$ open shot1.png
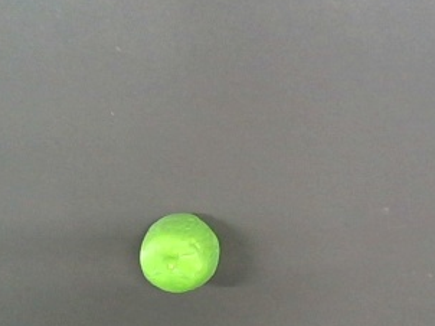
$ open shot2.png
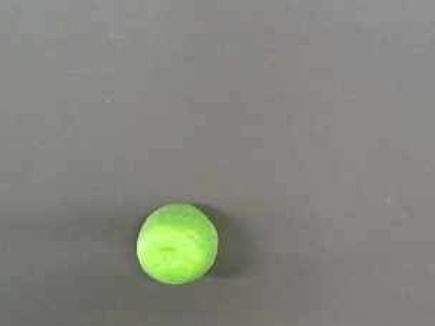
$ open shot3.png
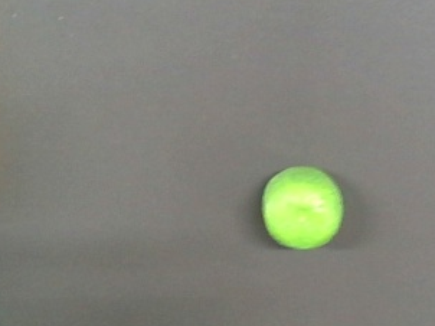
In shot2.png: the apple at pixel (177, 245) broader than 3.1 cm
Yes.
